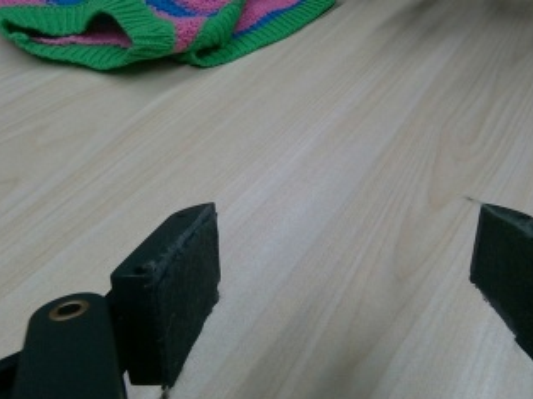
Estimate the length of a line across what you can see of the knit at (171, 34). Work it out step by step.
Real size ≈ 17.4 cm
Opposite edges: (2, 34), (289, 34)
Size in the image = 289 − 2 = 287 px
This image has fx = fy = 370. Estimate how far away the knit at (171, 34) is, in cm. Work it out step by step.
Distance from the camera = focal length × real size ÷ size in the image = 370 × 17.4 ÷ 287 = 22.4 cm
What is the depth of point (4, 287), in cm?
13.9
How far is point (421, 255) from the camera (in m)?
0.16
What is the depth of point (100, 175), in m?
0.17
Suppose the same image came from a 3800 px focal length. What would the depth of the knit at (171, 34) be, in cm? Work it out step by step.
Distance from the camera = focal length × real size ÷ size in the image = 3800 × 17.4 ÷ 287 = 230.4 cm
